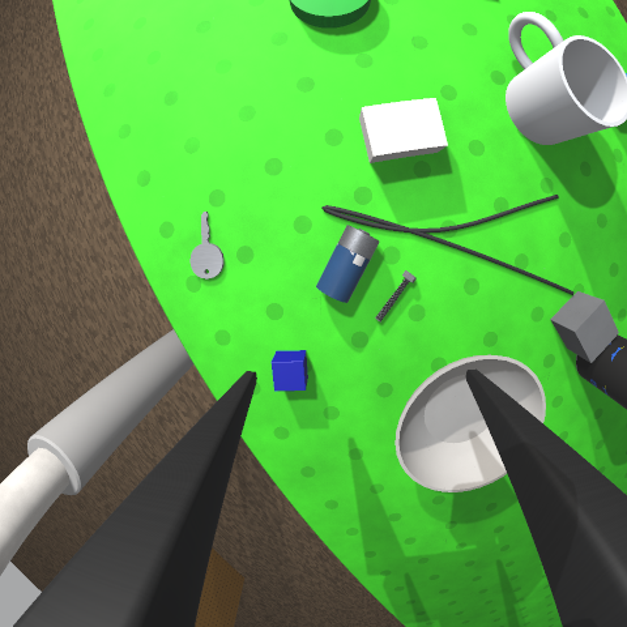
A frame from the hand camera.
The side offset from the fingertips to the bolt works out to 3.3 cm right.
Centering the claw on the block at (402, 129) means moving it 3.4 cm right and 11.1 cm up.
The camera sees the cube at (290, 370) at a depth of 25.8 cm.
